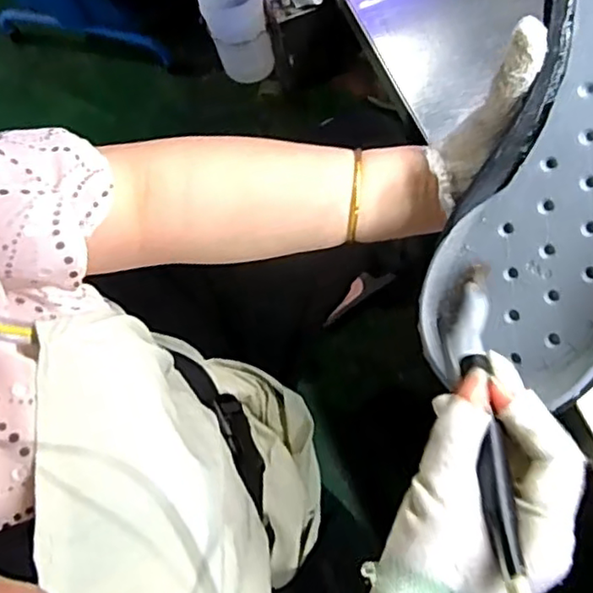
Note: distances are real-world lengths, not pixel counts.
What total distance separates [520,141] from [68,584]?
281 millimetres

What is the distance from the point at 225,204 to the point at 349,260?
314mm

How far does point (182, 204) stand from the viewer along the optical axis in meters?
0.37

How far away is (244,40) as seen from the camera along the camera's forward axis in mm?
730

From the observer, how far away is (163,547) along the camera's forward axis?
28.1cm

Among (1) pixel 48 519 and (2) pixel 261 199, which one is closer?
(1) pixel 48 519

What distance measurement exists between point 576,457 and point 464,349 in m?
0.07

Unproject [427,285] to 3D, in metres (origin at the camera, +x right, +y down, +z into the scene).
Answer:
(0.074, -0.007, 0.351)

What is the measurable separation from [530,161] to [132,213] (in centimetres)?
22.7

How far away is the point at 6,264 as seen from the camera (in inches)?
10.74

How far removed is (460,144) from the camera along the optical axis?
348 millimetres

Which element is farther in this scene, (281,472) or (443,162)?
(281,472)

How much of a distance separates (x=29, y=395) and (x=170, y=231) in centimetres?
15.0

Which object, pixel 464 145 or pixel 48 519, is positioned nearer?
pixel 48 519

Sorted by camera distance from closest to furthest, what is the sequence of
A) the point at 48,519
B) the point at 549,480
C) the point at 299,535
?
the point at 48,519 → the point at 549,480 → the point at 299,535

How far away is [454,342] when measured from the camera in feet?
1.10

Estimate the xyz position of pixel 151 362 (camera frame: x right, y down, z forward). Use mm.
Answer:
(-68, 30, 319)

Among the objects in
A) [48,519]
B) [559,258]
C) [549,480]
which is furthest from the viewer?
[559,258]

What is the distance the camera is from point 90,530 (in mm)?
262

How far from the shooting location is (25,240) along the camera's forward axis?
271mm

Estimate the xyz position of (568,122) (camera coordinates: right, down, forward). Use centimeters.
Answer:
(14.3, -9.1, 30.8)

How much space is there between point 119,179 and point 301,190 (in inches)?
4.08

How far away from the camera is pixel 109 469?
0.28 m
